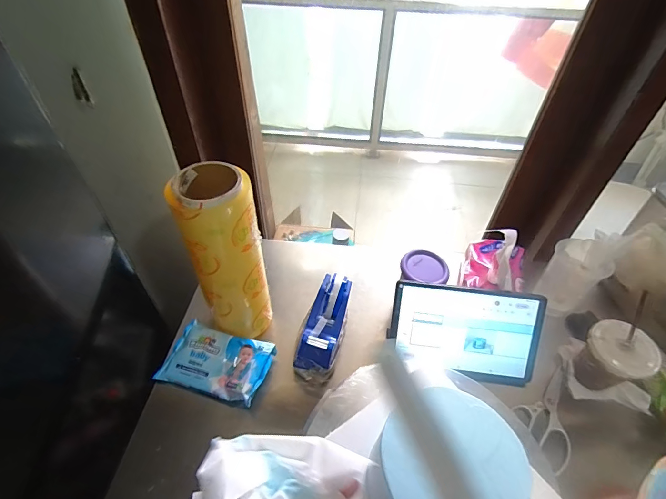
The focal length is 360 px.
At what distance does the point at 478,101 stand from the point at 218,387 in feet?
8.16

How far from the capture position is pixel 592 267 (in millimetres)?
620

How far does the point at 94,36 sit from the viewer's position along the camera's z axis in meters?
0.59

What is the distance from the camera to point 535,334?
59.2cm

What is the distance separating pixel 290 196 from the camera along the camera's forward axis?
2.34 meters

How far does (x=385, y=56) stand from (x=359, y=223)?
0.94 meters

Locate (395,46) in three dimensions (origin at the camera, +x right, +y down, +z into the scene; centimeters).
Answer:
(39.1, -127.3, 228.5)

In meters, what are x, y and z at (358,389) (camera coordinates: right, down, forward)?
(0.033, 0.181, 0.469)

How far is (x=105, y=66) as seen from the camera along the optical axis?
644 millimetres

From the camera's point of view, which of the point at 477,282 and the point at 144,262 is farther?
the point at 144,262

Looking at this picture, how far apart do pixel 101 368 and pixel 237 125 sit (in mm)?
862

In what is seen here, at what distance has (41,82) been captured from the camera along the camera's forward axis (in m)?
0.54

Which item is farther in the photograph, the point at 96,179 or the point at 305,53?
the point at 305,53

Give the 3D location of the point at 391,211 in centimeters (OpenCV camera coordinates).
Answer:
(32.5, -20.9, 200.8)

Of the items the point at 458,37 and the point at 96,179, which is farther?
the point at 458,37

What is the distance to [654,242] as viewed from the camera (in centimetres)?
63.6

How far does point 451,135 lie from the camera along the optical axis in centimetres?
255.1

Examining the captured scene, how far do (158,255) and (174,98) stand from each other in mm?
455

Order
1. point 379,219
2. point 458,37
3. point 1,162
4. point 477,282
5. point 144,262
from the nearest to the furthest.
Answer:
point 1,162, point 477,282, point 144,262, point 379,219, point 458,37

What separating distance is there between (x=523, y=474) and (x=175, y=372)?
507mm

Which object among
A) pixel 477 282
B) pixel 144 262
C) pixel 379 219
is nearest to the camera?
pixel 477 282

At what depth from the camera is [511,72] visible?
228.6 centimetres

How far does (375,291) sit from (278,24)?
197.4cm
